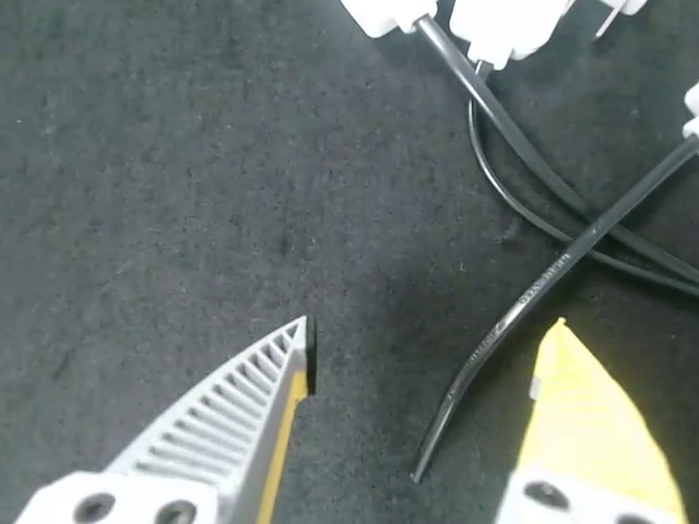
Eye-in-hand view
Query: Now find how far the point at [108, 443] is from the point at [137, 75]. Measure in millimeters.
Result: 121 mm
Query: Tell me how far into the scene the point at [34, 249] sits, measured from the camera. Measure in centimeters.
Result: 16.8 cm
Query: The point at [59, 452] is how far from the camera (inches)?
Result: 6.3 in
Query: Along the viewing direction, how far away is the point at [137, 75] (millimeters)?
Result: 169 mm
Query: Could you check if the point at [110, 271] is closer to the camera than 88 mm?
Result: No
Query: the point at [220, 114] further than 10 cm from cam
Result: Yes
